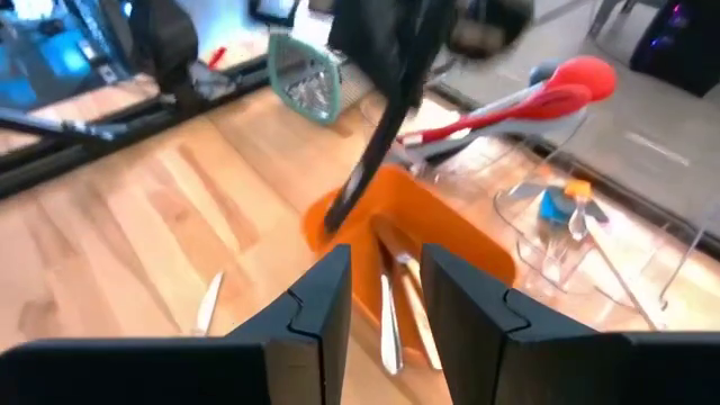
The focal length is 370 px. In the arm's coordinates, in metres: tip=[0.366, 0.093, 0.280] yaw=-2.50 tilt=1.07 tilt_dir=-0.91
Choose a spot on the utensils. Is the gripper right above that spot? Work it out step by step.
Utensils: at (389, 312)
Spot straight below the gripper: below the picture
Gap right in the picture ≈ 0.010 m
Gap up in the picture ≈ 0.089 m
Picture right, in the arm's axes = (cos(yaw), sin(yaw)) = (cos(-2.50), sin(-2.50)) = (-0.801, -0.598)
Picture up, in the arm's axes = (-sin(yaw), cos(yaw)) = (0.598, -0.801)
Move = gap right * picture right + gap up * picture up = 0.010 * (-0.801, -0.598) + 0.089 * (0.598, -0.801) = (0.045, -0.077) m
Goal = tip + move = (0.366, 0.093) + (0.045, -0.077) = (0.411, 0.016) m
Distance to move = sqrt(0.045^2 + (-0.077)^2) = 0.089 m
Lined up (within 0.02 m)? 0.089 >= 0.02, so no
